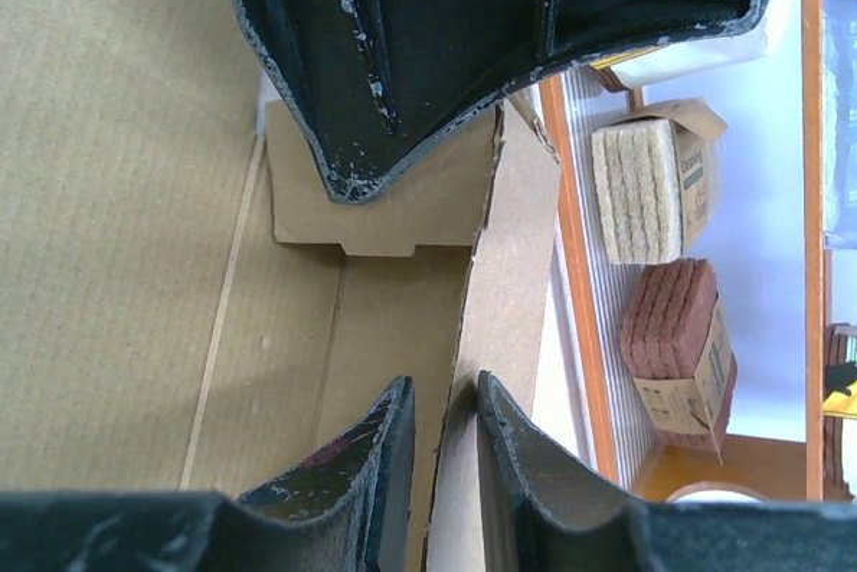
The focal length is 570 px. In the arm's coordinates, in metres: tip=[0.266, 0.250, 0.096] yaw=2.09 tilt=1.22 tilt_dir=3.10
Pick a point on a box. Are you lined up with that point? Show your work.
Box: pixel (187, 350)
Spot straight below the gripper: (446, 388)
Offset right in the image: about -0.021 m
Offset up in the image: about 0.009 m
Image right, in the arm's axes = (cos(yaw), sin(yaw)) = (cos(2.09), sin(2.09)) = (-0.496, 0.868)
Image up, in the arm's axes = (-sin(yaw), cos(yaw)) = (-0.868, -0.496)
Move = offset right * image right + offset up * image up = -0.021 * (-0.496, 0.868) + 0.009 * (-0.868, -0.496) = (0.003, -0.023) m
Goal = tip + move = (0.266, 0.250) + (0.003, -0.023) = (0.269, 0.227) m
Length of the move = sqrt(0.003^2 + (-0.023)^2) = 0.023 m
Lined up (within 0.02 m)? 0.023 >= 0.02, so no
